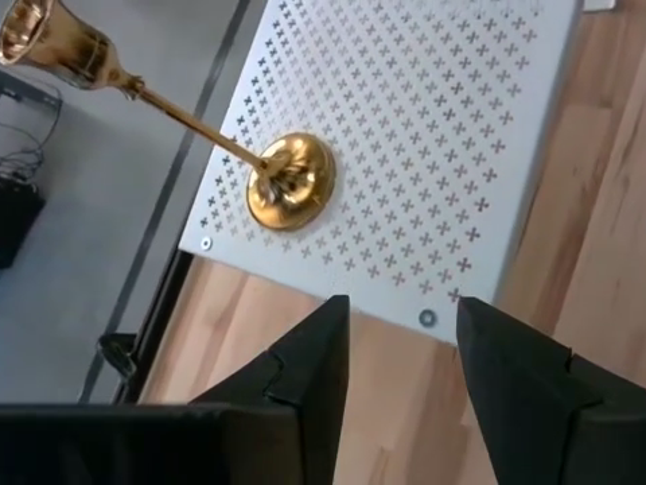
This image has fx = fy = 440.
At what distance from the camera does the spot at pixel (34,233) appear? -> 254.7 centimetres or so.
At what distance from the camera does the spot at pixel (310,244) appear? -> 26.5 centimetres or so.
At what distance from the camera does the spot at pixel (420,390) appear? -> 36.1 centimetres or so.
